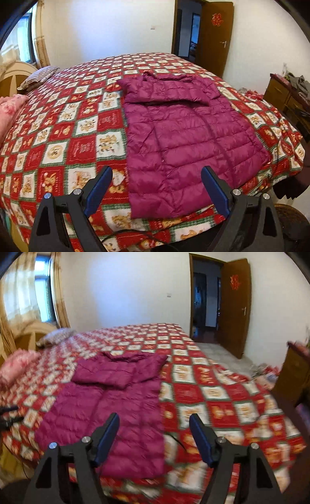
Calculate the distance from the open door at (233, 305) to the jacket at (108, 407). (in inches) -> around 100.3 inches
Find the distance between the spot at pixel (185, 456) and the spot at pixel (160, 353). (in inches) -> around 18.7 inches
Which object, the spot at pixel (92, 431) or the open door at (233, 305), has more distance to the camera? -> the open door at (233, 305)
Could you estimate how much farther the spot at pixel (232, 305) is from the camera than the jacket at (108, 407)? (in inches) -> around 55.8 inches
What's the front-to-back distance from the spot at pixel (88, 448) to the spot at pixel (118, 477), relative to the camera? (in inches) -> around 4.1 inches
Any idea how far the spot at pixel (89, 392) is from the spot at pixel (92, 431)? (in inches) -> around 5.7 inches
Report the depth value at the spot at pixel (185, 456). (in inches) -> around 8.0 inches
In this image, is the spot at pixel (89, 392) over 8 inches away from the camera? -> yes
